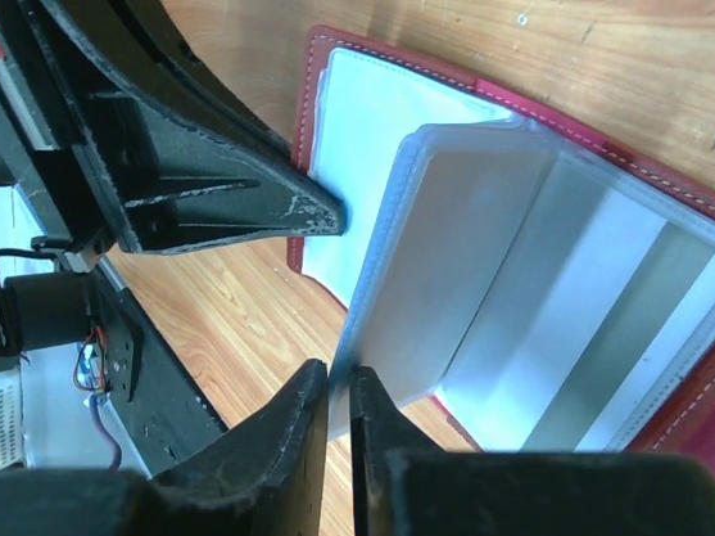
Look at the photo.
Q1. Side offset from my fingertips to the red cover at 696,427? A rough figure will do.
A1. Roughly 9 cm to the right.

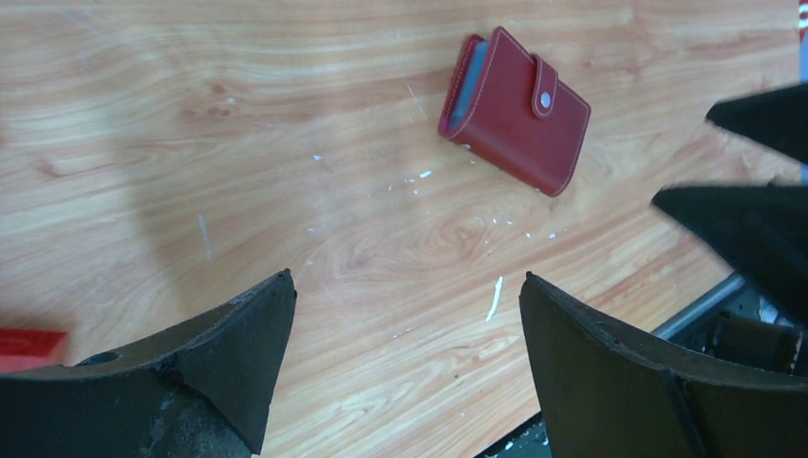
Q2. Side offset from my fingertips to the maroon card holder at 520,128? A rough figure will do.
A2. Roughly 7 cm to the right.

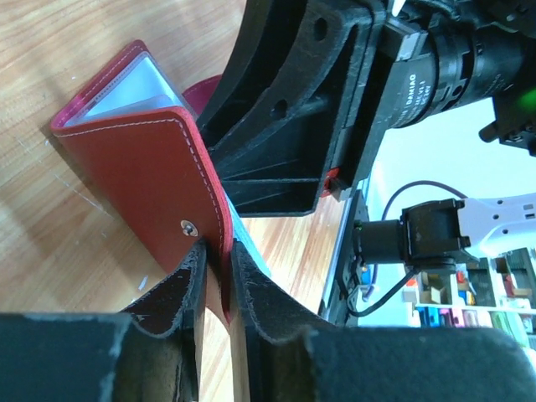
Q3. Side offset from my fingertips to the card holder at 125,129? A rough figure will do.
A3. Roughly 3 cm to the left.

